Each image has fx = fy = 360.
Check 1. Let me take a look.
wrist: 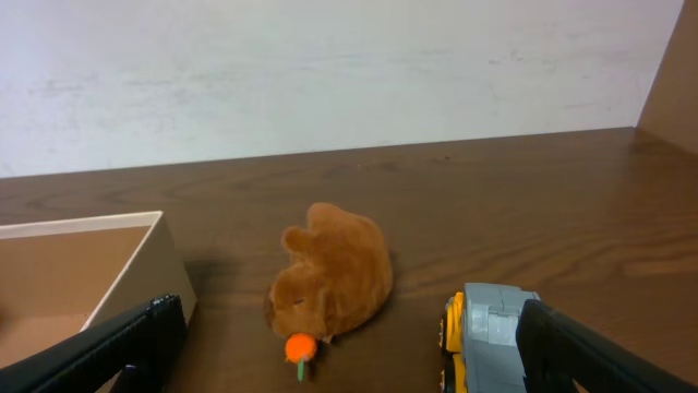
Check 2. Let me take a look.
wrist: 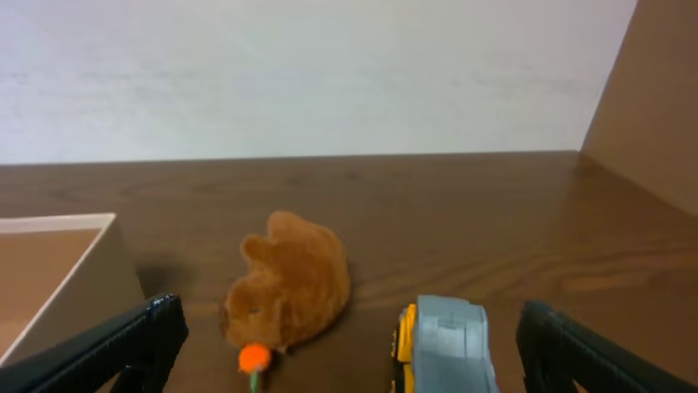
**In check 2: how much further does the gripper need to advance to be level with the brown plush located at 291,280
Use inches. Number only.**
5.5

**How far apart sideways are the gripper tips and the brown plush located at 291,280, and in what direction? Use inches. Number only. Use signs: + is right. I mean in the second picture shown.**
-1.6

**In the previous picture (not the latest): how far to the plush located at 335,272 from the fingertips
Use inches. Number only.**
6.6

